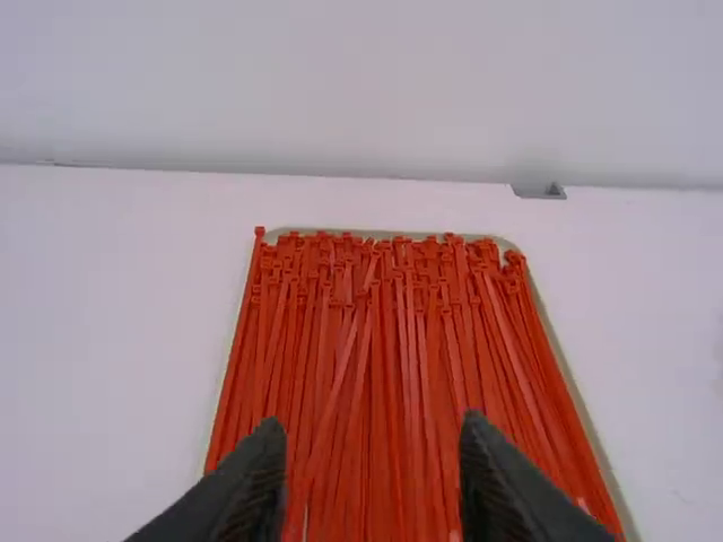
Query: Range to point x=508, y=403?
Result: ~31.9 cm
Query: i need the depth for point x=479, y=454
Result: ~8.0 cm
Query: Where along the depth axis is point x=185, y=334, counting from the camera?
Result: ~34.9 cm
Query: Please tell me the depth of point x=619, y=462 as seen from the camera.
Result: ~30.2 cm
